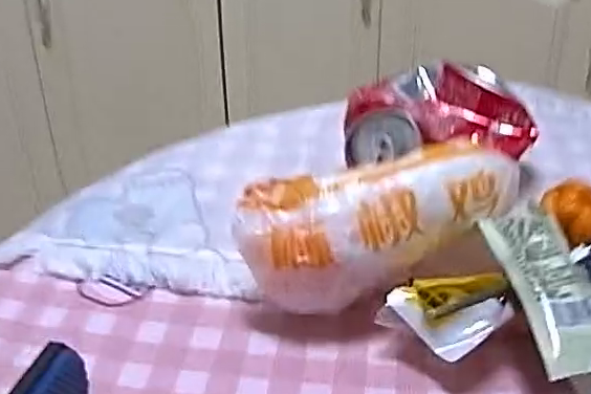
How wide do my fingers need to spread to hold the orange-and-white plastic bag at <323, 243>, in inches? I'd estimate 2 inches.
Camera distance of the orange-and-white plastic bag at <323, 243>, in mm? 244 millimetres or so.
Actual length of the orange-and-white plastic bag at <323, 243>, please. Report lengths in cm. It's about 11 centimetres long.
